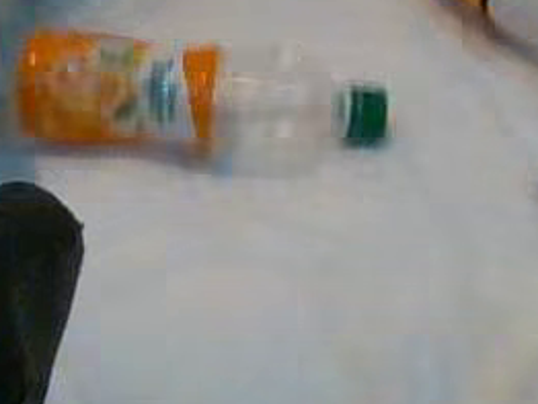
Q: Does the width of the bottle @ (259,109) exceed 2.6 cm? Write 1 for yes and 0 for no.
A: 1
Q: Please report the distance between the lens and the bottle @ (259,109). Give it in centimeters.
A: Around 40.4 cm
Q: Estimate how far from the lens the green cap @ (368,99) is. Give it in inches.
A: Around 16.4 in
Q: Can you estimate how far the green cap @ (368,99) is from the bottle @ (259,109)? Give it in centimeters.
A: Around 5.5 cm
